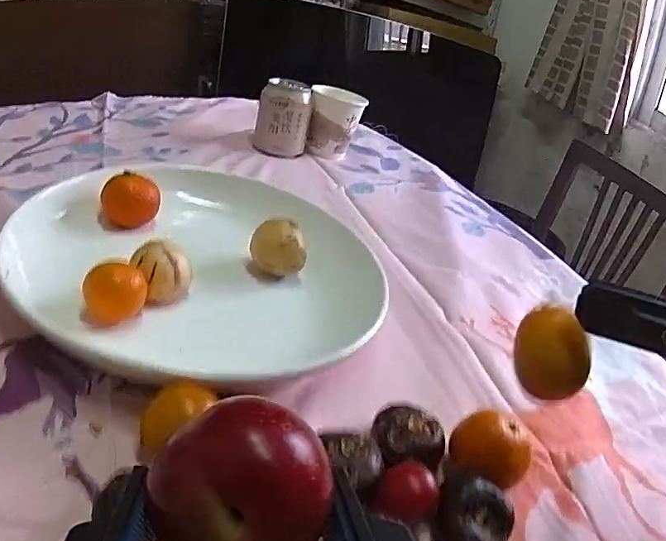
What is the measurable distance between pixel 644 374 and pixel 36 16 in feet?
4.38

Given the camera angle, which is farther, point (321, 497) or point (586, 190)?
point (586, 190)

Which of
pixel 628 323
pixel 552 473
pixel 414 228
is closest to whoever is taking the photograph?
pixel 628 323

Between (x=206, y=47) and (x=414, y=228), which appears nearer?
(x=414, y=228)

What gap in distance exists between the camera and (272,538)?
90mm

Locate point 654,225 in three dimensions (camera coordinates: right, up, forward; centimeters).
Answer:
(64.9, 11.6, 87.3)

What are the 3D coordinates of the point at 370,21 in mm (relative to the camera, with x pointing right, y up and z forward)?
(133, 716, 1344)

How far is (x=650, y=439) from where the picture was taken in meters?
0.33

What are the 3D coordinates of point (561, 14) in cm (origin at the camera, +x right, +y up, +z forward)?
(78.2, 86.1, 141.4)

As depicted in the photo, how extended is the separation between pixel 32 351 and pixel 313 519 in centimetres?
21.7

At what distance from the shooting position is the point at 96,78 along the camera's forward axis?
1.12m

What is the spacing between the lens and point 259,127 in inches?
24.04

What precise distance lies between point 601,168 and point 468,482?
0.93 m

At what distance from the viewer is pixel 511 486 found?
23.9cm

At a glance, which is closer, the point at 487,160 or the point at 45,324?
the point at 45,324

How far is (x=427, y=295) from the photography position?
1.331 feet

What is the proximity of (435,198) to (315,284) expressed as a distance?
270 millimetres

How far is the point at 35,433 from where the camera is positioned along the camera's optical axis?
0.659 ft

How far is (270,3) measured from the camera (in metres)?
1.19

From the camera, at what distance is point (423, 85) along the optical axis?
1525mm

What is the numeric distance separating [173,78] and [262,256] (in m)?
1.07

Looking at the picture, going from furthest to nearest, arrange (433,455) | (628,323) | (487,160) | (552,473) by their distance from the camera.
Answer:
(487,160), (552,473), (433,455), (628,323)

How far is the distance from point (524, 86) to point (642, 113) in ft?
1.38
